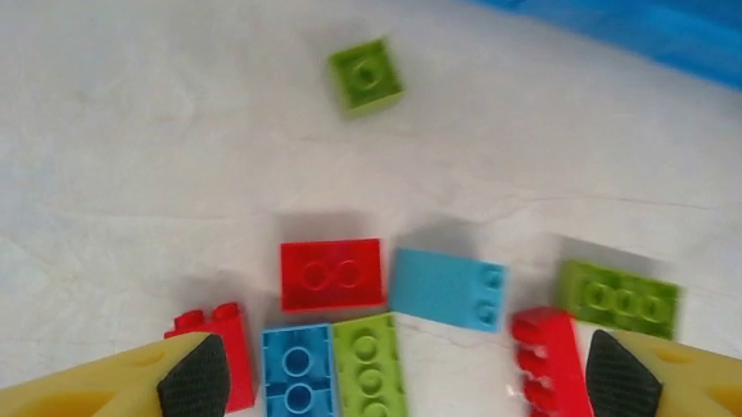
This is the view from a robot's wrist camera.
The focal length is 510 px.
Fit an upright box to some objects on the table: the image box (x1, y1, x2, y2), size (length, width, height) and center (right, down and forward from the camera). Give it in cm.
- blue toy brick: [390, 249, 506, 332], [4.7, 3.1, 4.1], [3.5, 3.9, 24.9] cm

